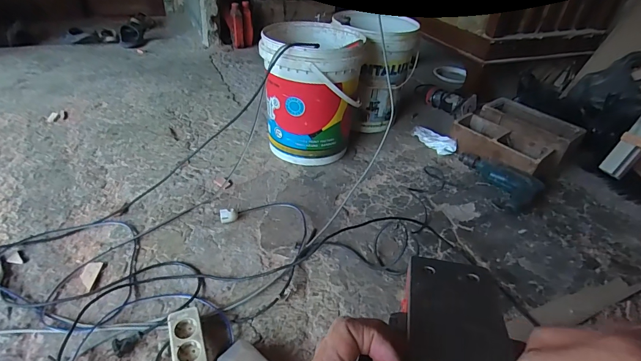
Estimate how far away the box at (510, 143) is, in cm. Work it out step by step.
Opposite edges: (457, 119), (570, 155)
Physical size ≈ 40.3 cm
Size in the image = √((570 − 457)² + (155 − 119)²) = 119 px
Focal length ≈ 360 px
Distance from the camera = focal length × physical size ÷ size in the image = 360 × 40.3 ÷ 119 = 121.9 cm
